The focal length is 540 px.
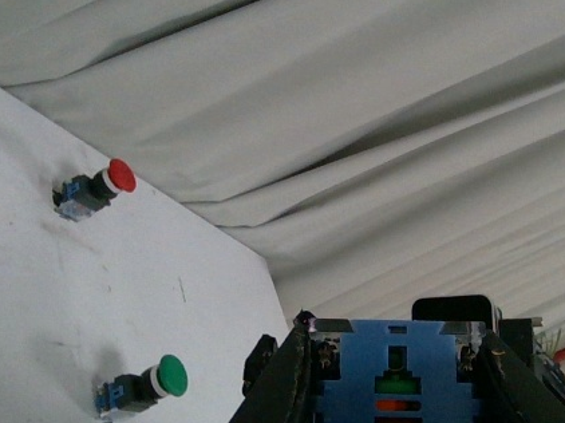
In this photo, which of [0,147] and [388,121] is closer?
[0,147]

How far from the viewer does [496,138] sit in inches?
32.13

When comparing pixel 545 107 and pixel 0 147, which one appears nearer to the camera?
pixel 0 147

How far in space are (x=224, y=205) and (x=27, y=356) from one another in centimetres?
43.1

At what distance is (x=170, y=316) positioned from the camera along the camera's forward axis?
2.156ft

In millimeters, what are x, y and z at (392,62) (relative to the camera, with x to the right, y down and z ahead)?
(136, -184, 648)

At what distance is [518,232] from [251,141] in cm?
73.6

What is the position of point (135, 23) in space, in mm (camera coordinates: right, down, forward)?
(-135, -175, 512)

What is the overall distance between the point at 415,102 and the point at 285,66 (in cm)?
21.3

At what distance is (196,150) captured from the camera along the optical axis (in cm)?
71.9

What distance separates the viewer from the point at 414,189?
34.94 inches

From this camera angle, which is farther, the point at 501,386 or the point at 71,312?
the point at 71,312

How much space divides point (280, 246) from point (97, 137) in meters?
0.415

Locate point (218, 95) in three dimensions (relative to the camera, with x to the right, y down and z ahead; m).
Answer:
(-0.072, -0.133, 0.625)

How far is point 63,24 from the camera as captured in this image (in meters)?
0.500

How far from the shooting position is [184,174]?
757mm

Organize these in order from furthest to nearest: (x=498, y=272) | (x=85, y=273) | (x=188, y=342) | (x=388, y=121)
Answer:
(x=498, y=272) > (x=388, y=121) > (x=188, y=342) > (x=85, y=273)

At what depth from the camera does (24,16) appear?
0.482 meters

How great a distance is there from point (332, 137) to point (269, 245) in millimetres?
293

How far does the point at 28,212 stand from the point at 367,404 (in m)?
0.502

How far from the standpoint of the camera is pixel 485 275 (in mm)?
1328

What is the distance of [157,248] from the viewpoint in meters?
0.705

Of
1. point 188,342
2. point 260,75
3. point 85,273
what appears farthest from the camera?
point 188,342
